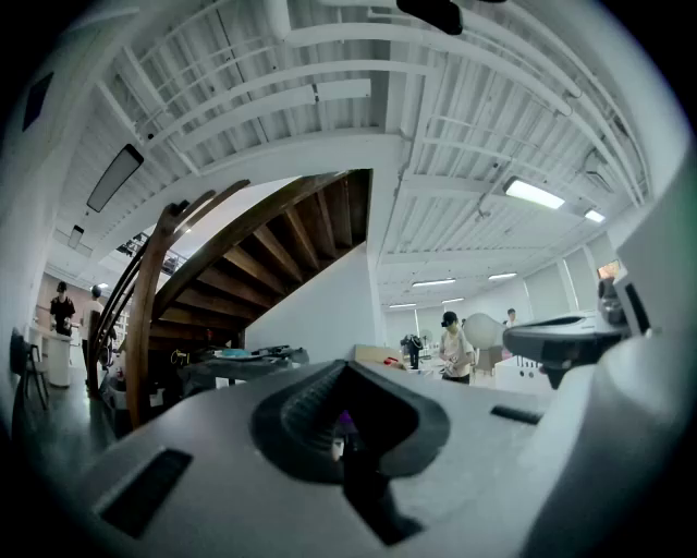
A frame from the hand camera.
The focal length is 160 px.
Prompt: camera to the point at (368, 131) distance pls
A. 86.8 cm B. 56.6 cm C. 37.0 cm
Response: A

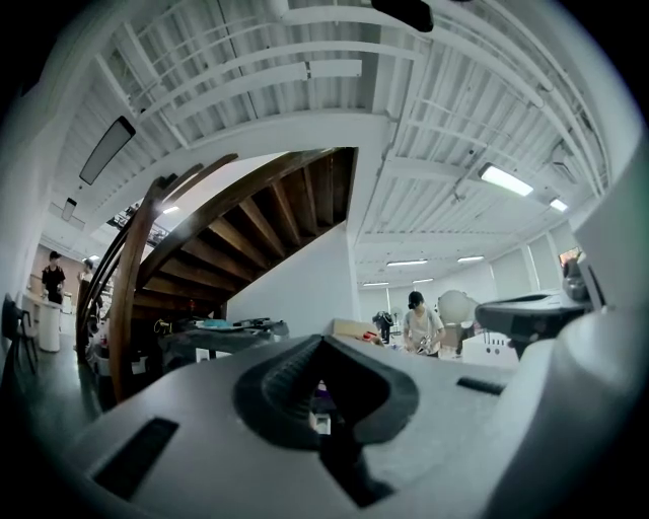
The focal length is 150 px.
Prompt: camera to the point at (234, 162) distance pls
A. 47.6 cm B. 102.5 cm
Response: B

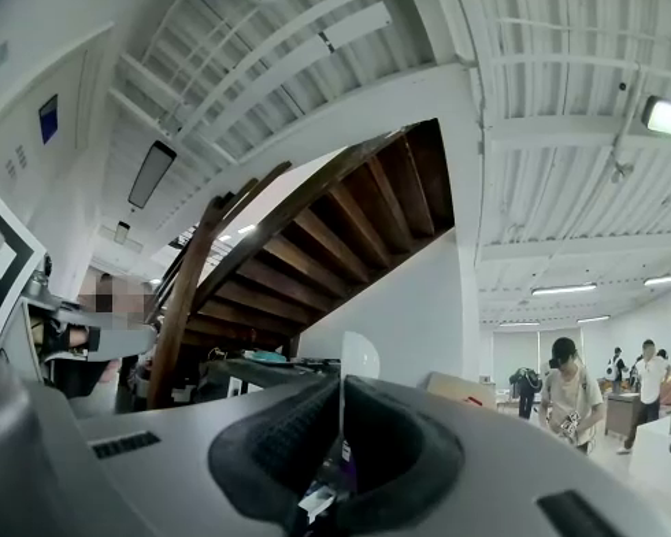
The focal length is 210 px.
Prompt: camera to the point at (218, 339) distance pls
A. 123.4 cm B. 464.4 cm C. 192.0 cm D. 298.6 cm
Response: C

